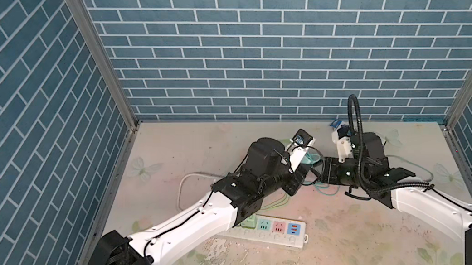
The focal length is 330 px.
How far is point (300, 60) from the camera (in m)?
1.076
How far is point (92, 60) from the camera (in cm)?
102.8
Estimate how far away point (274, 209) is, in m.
1.005
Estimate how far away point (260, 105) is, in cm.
122.9
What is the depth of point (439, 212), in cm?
55.7
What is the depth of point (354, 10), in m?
0.954
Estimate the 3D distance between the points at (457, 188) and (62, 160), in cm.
115.4
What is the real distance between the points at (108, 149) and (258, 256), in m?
0.626
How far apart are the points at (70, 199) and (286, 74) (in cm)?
74.2
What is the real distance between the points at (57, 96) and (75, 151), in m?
0.159
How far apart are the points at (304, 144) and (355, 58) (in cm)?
50.1
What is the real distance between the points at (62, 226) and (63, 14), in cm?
56.2
